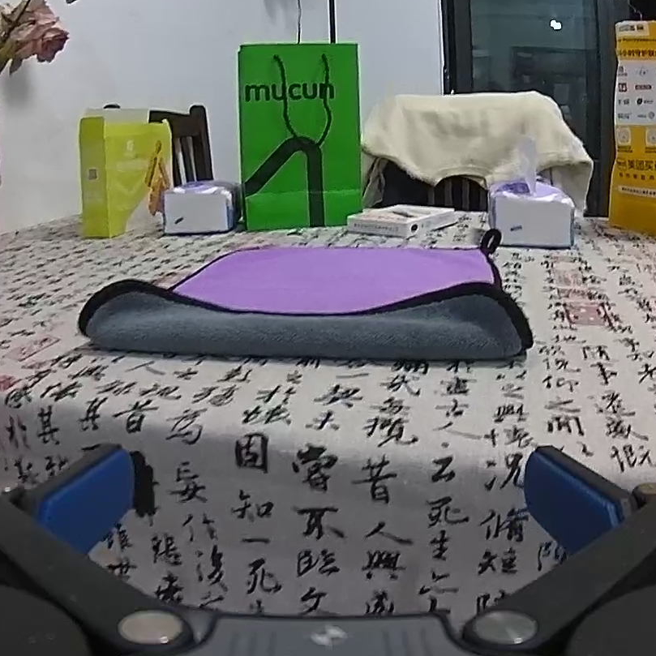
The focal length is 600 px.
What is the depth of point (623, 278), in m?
0.527
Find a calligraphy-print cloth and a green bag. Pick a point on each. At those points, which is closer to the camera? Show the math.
Calligraphy-print cloth: pixel (313, 486), depth ≈ 26.7 cm
Green bag: pixel (299, 95), depth ≈ 80.7 cm
Depths: 26.7 < 80.7
Closer to the camera: calligraphy-print cloth
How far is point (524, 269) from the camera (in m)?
0.574
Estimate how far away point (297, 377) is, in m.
0.342
